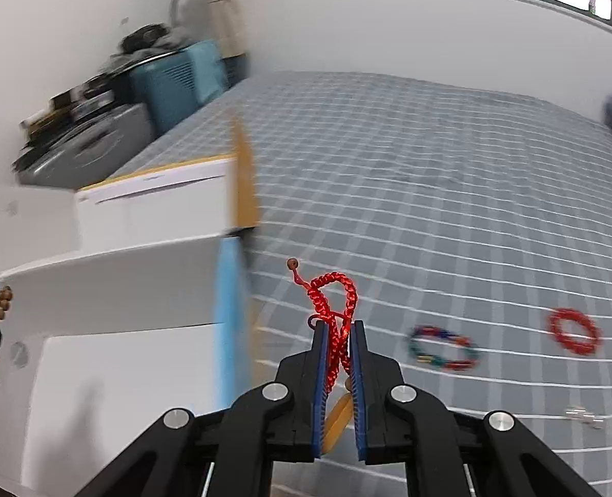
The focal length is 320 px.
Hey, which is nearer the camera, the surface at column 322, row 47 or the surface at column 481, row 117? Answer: surface at column 481, row 117
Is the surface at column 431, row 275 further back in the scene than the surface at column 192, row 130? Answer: no
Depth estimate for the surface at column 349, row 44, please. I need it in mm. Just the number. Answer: 971
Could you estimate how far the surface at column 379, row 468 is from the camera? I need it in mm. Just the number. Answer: 208
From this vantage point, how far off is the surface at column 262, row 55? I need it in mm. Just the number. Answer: 1118
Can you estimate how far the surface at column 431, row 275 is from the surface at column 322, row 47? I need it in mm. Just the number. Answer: 1026
